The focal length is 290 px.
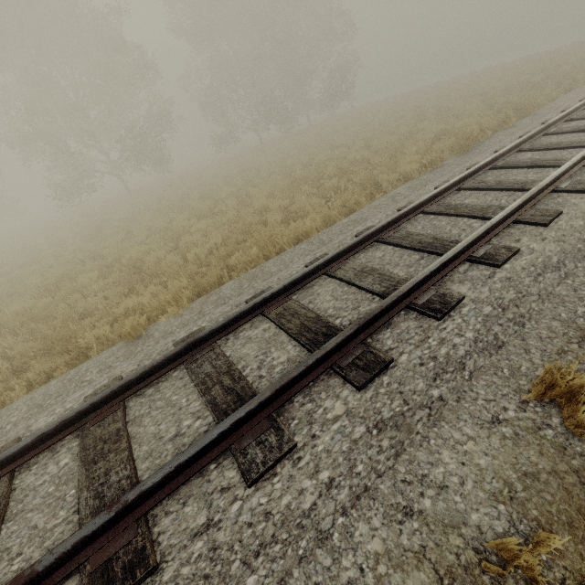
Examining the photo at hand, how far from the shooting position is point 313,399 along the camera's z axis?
2801 mm

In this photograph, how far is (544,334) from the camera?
285cm

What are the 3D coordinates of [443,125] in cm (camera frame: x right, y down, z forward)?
(659, -727, 1274)

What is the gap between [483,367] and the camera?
8.98ft

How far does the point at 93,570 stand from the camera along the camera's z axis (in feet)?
6.77

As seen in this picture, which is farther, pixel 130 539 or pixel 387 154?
pixel 387 154

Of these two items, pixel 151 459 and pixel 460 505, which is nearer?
pixel 460 505

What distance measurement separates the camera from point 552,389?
2211 mm

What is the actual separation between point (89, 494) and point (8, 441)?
191 cm

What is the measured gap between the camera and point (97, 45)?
2278 centimetres

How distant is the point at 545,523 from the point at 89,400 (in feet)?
13.8

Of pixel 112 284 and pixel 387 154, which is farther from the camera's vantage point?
pixel 387 154

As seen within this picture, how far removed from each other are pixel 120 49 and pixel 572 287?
30.8 m

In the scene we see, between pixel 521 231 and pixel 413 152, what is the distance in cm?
773

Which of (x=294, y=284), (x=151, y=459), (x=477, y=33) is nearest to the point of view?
(x=151, y=459)

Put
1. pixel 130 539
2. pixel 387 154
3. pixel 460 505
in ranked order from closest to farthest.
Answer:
pixel 460 505, pixel 130 539, pixel 387 154

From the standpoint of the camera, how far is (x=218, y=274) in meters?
6.58

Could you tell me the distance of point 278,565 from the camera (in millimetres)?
1935

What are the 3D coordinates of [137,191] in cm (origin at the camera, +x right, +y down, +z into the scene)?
(-1496, -975, 2823)

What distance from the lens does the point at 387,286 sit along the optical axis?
12.7 ft

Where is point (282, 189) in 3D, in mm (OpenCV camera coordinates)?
(-389, -4167, 11852)

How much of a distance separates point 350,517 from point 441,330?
6.35ft

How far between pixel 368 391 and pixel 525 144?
783 centimetres
